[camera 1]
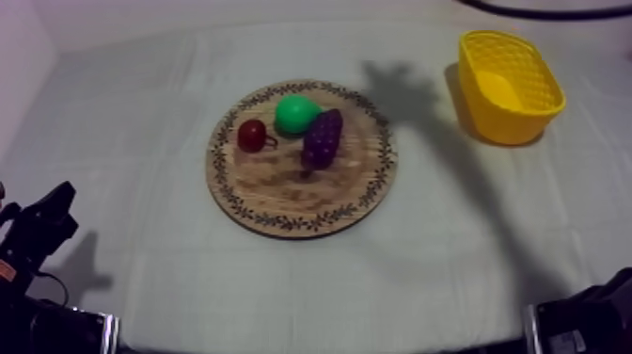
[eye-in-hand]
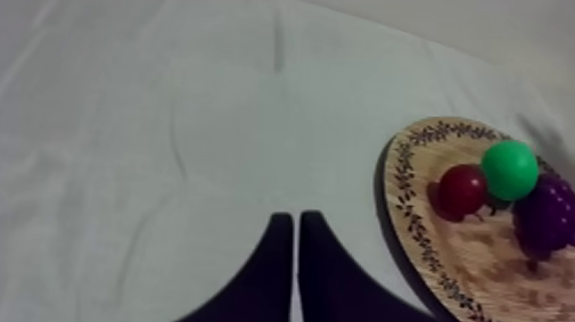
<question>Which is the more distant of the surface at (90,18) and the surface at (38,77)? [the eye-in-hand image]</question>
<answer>the surface at (90,18)</answer>
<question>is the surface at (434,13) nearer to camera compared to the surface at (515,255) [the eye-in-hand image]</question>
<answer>no</answer>
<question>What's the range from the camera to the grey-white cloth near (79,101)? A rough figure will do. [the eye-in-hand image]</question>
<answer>about 38 centimeters</answer>
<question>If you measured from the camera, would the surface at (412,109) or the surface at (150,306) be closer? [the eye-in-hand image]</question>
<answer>the surface at (150,306)</answer>
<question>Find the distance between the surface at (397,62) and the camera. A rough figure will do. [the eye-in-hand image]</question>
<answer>about 58 centimeters</answer>
